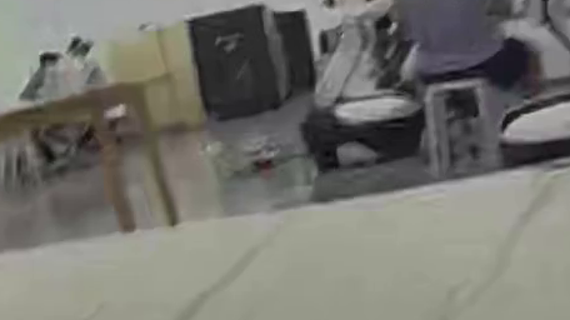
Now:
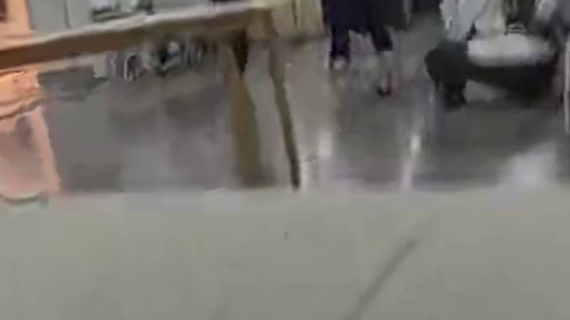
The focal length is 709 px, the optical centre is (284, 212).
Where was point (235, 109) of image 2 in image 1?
[117, 196]
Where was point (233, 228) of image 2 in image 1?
[108, 256]
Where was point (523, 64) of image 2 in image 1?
[390, 120]
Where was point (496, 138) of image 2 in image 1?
[373, 192]
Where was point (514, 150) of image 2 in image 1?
[389, 201]
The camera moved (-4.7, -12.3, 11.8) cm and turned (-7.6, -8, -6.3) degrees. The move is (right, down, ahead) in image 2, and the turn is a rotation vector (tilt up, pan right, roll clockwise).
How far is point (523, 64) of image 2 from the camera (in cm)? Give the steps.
Match in image 1: (390, 120)
Lens distortion: too large to triangulate
Estimated depth: about 360.2 cm
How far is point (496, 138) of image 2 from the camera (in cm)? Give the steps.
Match in image 1: (373, 192)
Lens distortion: too large to triangulate
Estimated depth: about 318.7 cm
